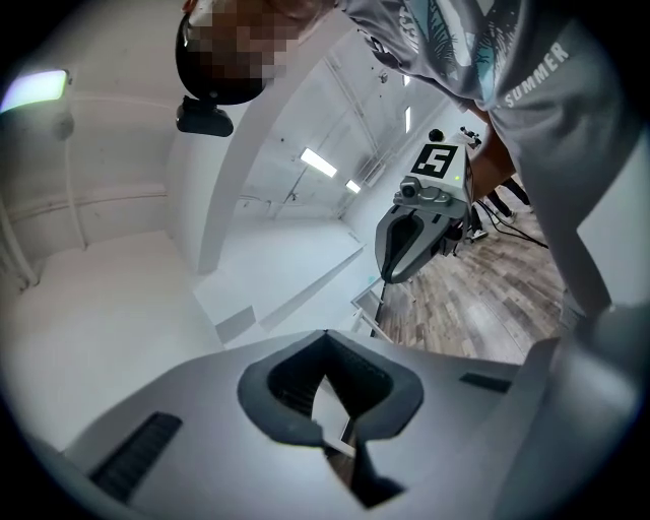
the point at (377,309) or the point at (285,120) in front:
point at (285,120)
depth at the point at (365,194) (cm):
508
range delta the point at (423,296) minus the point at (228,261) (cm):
57
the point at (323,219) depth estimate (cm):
480
